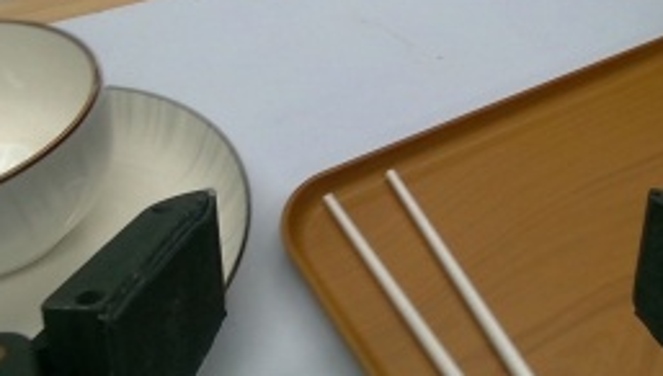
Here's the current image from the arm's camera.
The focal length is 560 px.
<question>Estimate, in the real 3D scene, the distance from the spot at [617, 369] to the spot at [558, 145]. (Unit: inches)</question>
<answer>4.9 inches</answer>
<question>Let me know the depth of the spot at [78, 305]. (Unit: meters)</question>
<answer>0.066 meters</answer>
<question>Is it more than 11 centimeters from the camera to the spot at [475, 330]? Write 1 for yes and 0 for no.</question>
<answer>1</answer>
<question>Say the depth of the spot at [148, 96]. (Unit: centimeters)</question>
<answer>26.9 centimeters</answer>
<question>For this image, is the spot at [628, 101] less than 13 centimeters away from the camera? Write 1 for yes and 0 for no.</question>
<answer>0</answer>
